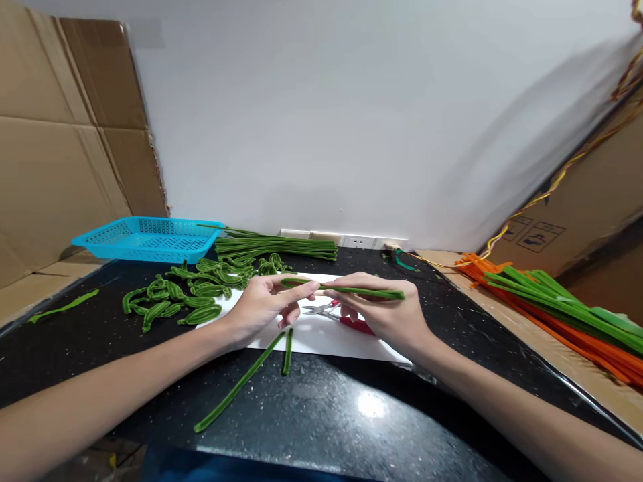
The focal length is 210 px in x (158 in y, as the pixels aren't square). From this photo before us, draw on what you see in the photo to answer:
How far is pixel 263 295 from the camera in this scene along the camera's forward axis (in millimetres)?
245

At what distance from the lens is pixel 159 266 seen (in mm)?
391

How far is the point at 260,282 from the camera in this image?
0.894 feet

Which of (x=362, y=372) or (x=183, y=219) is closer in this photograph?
(x=362, y=372)

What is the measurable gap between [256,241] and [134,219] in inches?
14.43

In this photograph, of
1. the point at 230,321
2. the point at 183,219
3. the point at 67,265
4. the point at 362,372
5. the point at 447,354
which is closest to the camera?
the point at 230,321

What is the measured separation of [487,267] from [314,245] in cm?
35.6

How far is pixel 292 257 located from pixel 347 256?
14.7 centimetres

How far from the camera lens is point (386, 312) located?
0.835ft

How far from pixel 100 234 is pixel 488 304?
2.756ft

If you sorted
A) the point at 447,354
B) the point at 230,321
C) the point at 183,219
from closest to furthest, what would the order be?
the point at 230,321 < the point at 447,354 < the point at 183,219

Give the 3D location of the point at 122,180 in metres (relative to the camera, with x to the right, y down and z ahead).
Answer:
(-0.493, -0.202, 0.422)

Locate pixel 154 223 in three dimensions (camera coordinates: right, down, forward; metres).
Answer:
(-0.468, -0.068, 0.499)

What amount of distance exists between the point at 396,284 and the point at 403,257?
0.357 m

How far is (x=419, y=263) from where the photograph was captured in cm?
59.3

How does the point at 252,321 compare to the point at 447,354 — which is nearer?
the point at 252,321

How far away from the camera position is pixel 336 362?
0.280 metres

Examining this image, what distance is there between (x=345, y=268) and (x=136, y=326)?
16.65 inches

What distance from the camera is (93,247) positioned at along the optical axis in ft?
1.170

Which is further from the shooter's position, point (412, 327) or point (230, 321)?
point (412, 327)

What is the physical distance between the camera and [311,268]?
0.489 metres

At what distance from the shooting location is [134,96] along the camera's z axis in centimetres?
33.4

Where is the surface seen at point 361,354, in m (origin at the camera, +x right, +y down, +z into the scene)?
(0.049, 0.200, 0.299)
